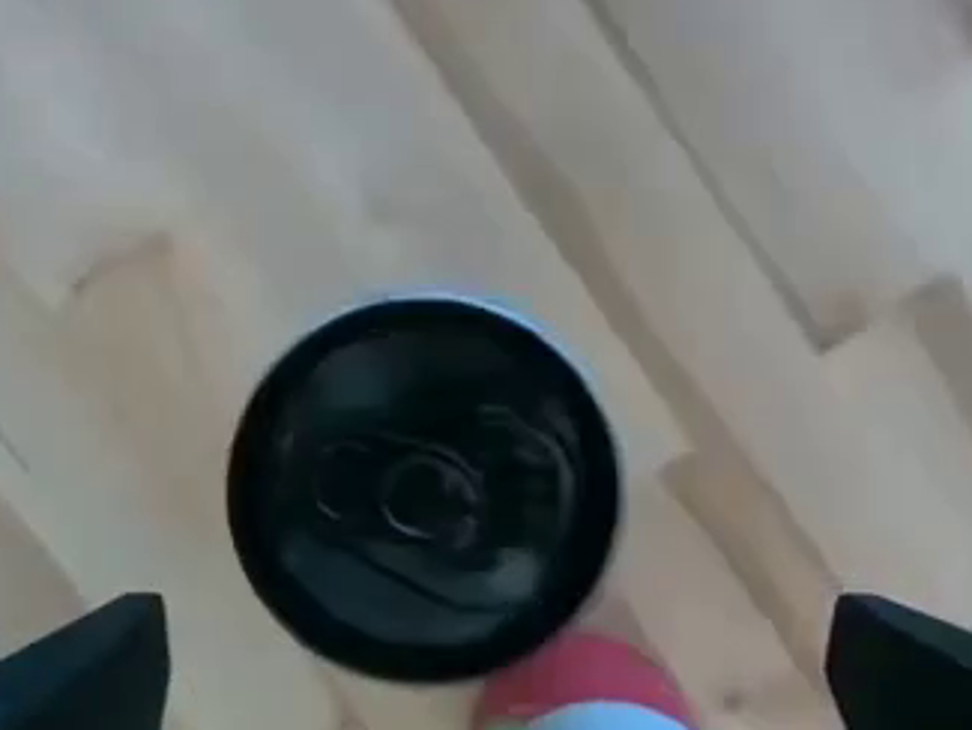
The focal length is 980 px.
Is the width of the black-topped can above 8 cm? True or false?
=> false
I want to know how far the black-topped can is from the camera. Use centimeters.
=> 13.5
